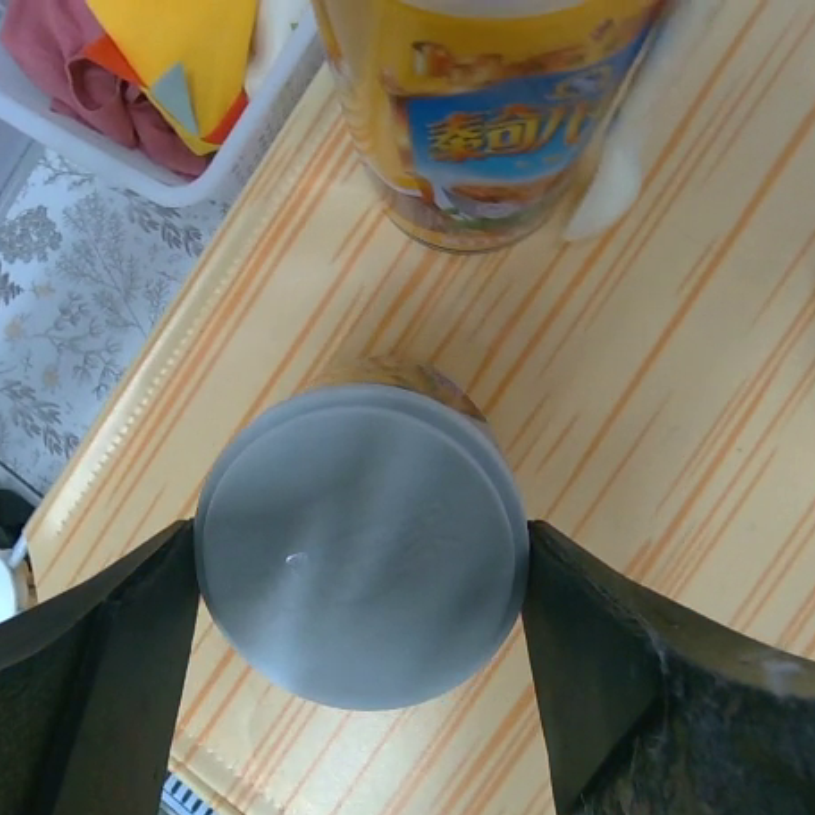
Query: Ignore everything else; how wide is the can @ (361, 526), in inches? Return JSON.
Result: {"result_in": 2.5}
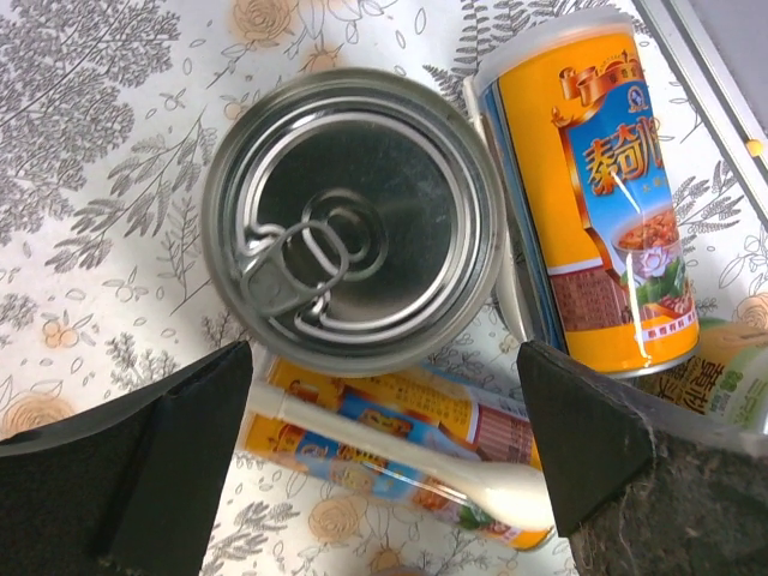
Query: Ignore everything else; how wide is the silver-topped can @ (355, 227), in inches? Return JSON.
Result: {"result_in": 3.4}
